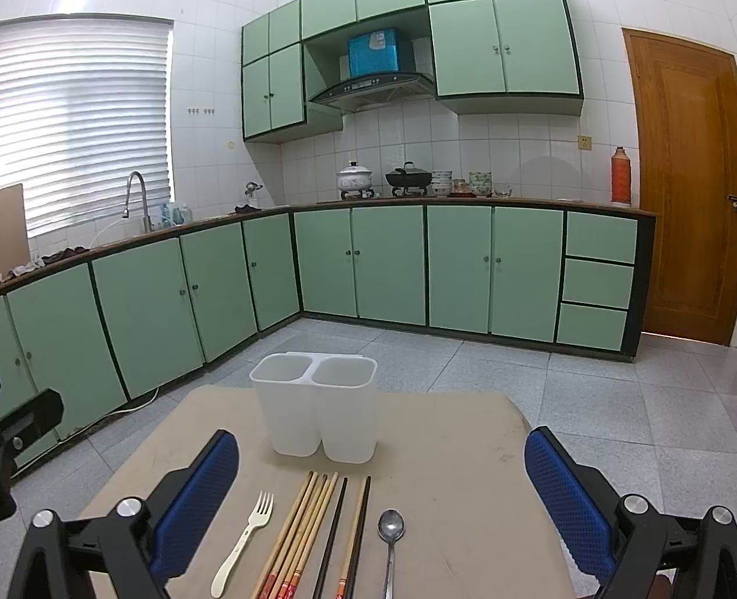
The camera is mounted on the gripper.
| far object the surface at (582, 211) vs the surface at (380, 359) | surface at (380, 359) |
| the surface at (537, 524) observed depth (meters) | 0.3 |
| more distant: the surface at (205, 357) or the surface at (327, 50) | surface at (327, 50) |
| Distance (the surface at (488, 205), the surface at (130, 117)) (meters) | 2.2 |
| the surface at (130, 117) distance from lens (meters) | 1.7 |
| the surface at (380, 359)–the surface at (582, 211) distance (meters) | 1.3 |
